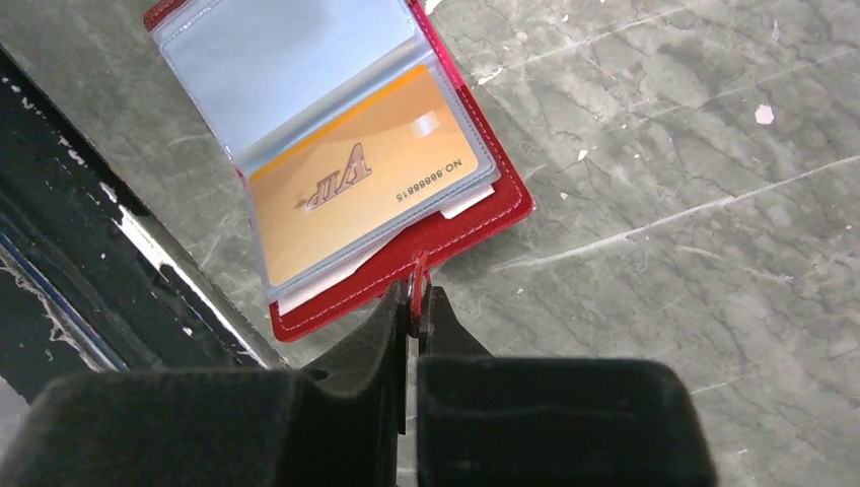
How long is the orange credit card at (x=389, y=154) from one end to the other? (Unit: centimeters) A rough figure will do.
9 centimeters.

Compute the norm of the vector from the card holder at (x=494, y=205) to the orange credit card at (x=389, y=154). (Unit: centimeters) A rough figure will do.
4 centimeters.

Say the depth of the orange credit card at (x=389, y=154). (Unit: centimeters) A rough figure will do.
15 centimeters.

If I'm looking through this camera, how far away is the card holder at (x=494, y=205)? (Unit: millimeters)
143 millimeters.

